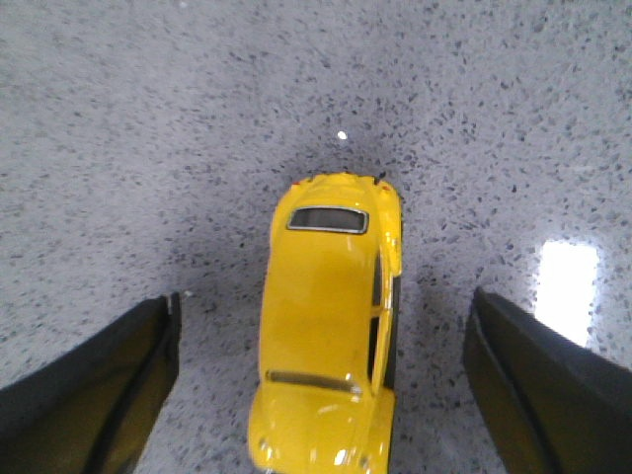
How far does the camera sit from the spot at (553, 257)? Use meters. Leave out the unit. 0.168
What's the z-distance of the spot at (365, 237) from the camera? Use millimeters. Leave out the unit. 152
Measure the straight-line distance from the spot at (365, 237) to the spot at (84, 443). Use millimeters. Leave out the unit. 96
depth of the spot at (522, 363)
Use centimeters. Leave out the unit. 8.8
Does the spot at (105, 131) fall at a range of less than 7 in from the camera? no
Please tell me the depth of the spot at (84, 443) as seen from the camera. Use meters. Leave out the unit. 0.075
